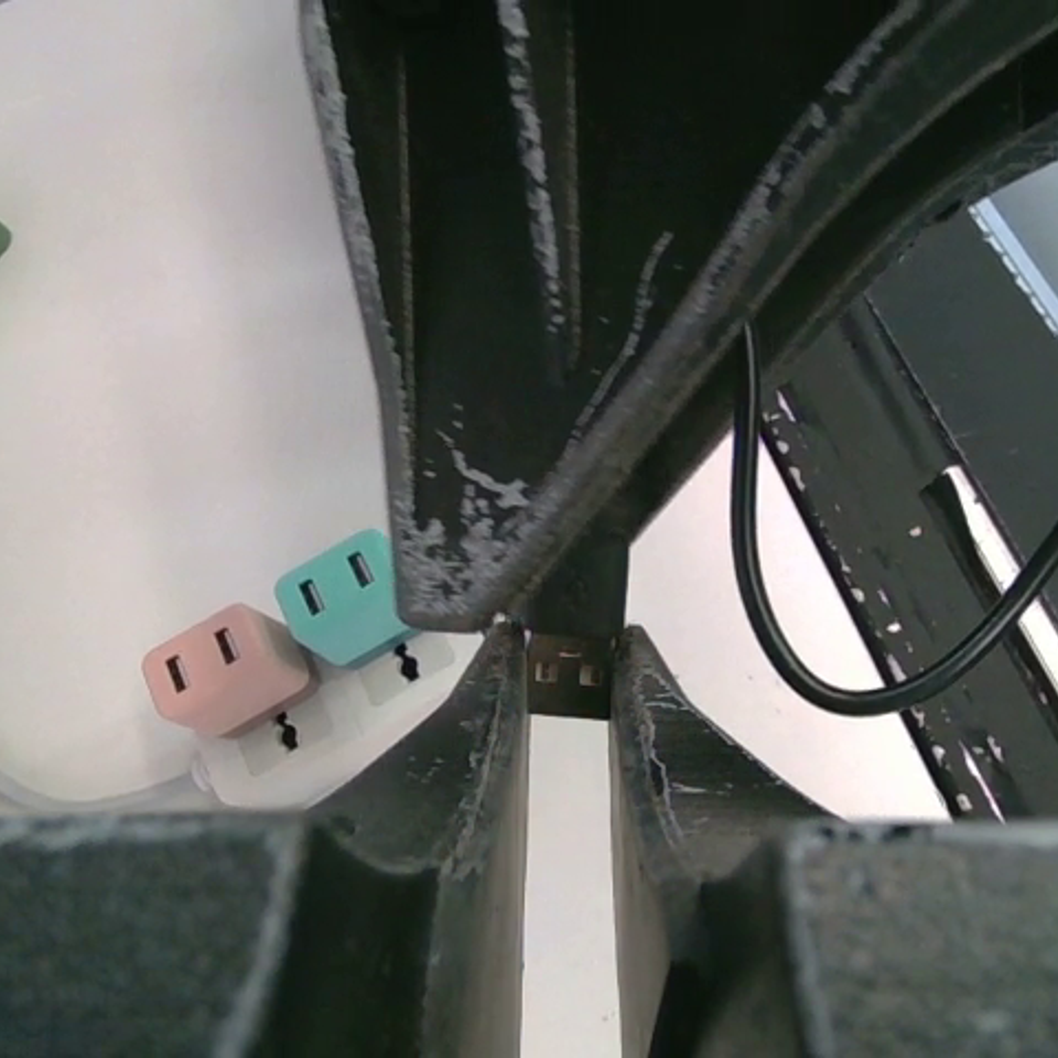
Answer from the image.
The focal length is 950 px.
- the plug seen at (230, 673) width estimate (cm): 5
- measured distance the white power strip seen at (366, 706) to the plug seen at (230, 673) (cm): 5
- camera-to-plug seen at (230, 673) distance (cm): 30
